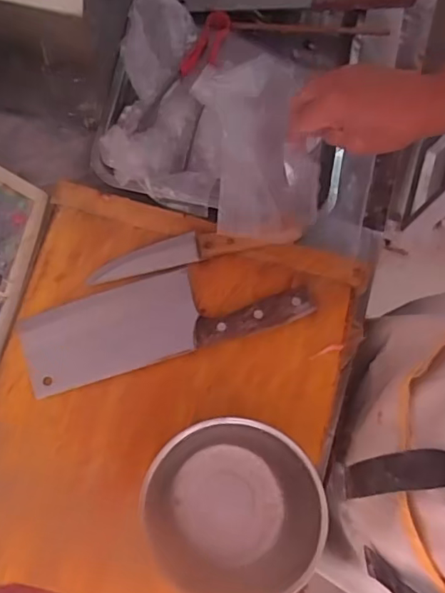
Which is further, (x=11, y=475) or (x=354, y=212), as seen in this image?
(x=354, y=212)

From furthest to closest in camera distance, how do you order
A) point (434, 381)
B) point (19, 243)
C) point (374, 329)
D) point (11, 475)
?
1. point (374, 329)
2. point (19, 243)
3. point (11, 475)
4. point (434, 381)

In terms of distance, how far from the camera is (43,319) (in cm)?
56.7

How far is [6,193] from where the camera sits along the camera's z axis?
0.582 m

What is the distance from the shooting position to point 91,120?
640 millimetres

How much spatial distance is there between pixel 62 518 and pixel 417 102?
51.9 cm

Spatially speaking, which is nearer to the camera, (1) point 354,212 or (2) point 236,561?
(2) point 236,561

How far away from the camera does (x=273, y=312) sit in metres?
0.584

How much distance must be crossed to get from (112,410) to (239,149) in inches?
11.69

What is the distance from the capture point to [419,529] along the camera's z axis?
450 mm

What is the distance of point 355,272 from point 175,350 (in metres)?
0.220

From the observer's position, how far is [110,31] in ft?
1.888

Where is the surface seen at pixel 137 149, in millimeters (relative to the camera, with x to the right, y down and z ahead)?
(-101, -170, 626)

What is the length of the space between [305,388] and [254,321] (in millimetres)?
92

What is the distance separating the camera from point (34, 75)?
56.8cm

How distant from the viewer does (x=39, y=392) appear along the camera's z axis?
0.548m

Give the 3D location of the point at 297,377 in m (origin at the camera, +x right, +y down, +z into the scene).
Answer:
(0.080, 0.090, 0.596)

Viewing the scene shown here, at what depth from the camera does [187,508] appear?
0.538 m

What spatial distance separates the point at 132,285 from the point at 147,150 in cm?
17.2

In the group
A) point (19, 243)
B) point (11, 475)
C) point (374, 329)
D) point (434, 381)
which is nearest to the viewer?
point (434, 381)

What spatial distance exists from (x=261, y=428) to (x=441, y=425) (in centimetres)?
14.9

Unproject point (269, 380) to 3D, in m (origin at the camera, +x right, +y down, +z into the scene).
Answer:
(0.049, 0.093, 0.593)
